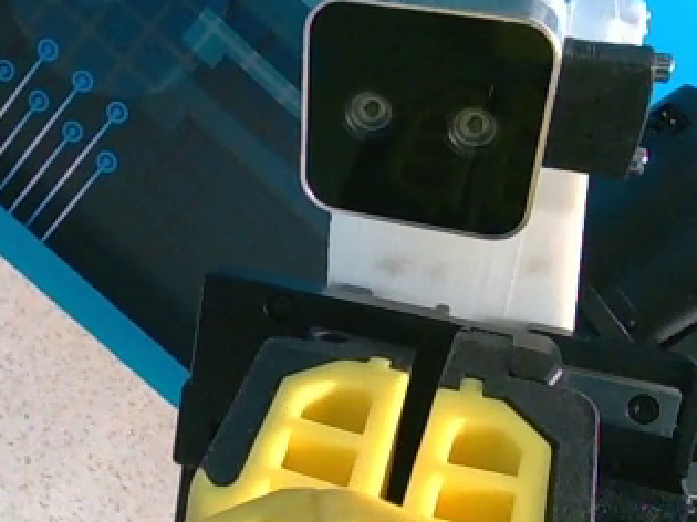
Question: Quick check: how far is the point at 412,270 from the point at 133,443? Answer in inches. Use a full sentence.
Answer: The segment joining the point at 412,270 and the point at 133,443 has a length of 19.5 inches.

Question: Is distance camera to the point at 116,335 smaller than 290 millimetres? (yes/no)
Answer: no

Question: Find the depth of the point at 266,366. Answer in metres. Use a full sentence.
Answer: The camera sees the point at 266,366 at a depth of 0.146 metres.

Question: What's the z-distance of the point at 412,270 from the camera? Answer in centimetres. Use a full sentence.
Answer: The camera sees the point at 412,270 at a depth of 17.9 centimetres.

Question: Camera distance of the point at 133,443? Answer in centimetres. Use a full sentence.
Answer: The camera is separated from the point at 133,443 by 62.6 centimetres.

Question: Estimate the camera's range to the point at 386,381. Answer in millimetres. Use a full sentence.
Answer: Seen from the camera, the point at 386,381 lies at a depth of 143 millimetres.

